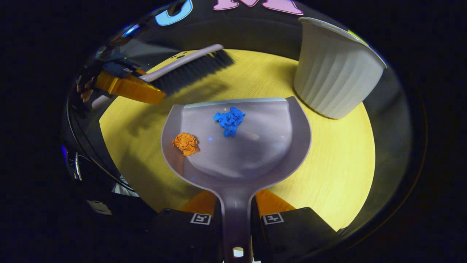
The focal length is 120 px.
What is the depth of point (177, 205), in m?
0.132
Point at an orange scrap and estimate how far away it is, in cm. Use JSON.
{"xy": [186, 143], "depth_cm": 16.2}
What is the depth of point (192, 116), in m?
0.186
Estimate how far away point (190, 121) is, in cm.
18.4
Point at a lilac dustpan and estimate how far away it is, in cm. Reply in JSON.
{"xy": [255, 149], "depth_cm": 15.8}
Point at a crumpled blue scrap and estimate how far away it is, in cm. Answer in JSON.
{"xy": [228, 119], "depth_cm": 17.3}
